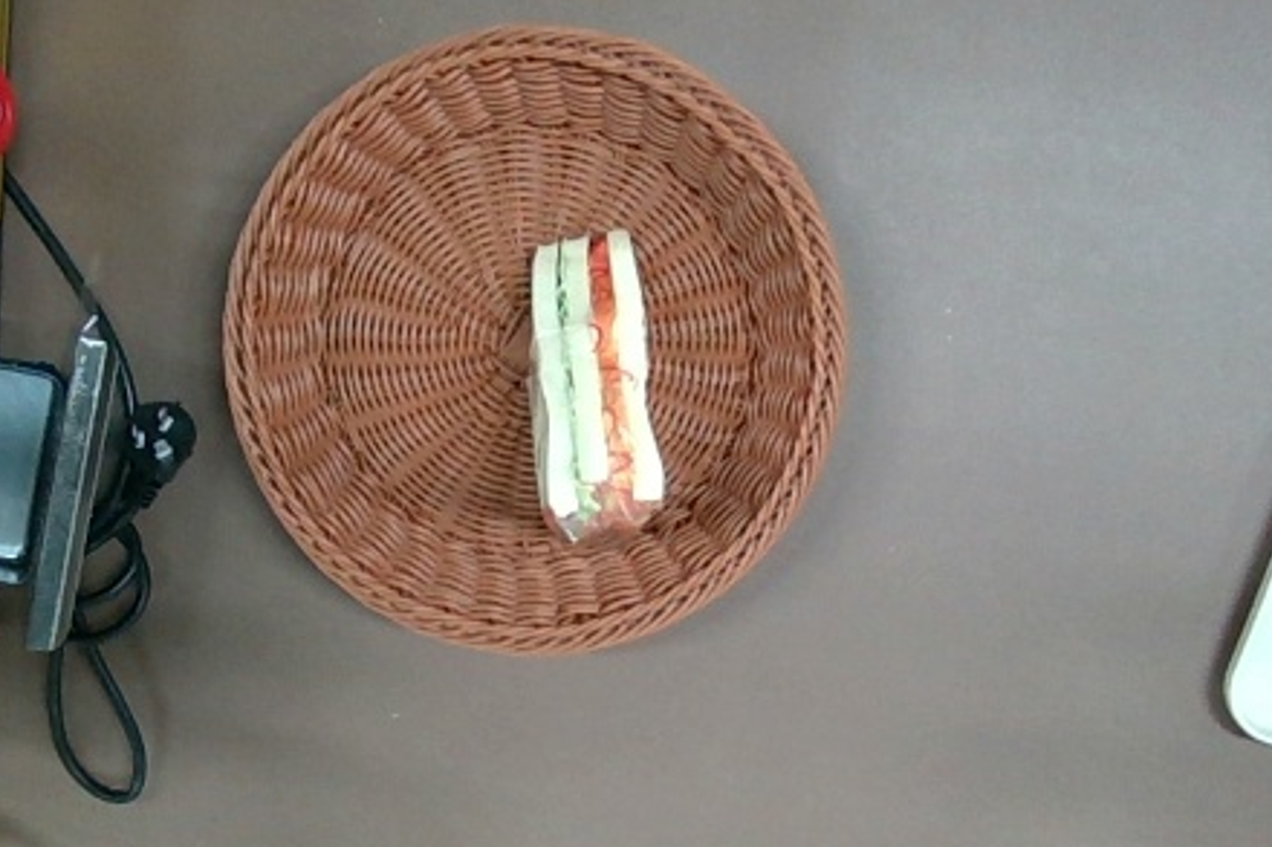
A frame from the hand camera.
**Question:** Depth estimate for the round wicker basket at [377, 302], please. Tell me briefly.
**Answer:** Maybe 56 centimetres.

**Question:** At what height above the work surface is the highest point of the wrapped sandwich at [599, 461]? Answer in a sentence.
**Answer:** It reaches 12 centimetres.

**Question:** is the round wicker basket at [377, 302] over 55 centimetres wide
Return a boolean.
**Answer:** false

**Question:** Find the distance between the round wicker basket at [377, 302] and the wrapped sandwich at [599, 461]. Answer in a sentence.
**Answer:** My estimate is 16 centimetres.

